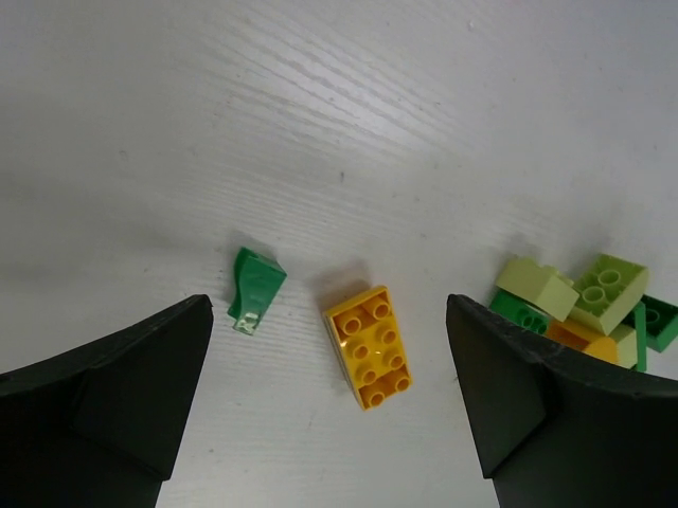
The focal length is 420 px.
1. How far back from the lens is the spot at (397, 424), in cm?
It's about 25.6 centimeters away.
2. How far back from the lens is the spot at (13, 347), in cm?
It's about 15.8 centimeters away.
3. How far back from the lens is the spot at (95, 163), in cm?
It's about 15.0 centimeters away.
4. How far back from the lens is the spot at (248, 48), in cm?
It's about 15.9 centimeters away.
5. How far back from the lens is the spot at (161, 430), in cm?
It's about 11.0 centimeters away.
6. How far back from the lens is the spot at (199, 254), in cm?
It's about 17.5 centimeters away.
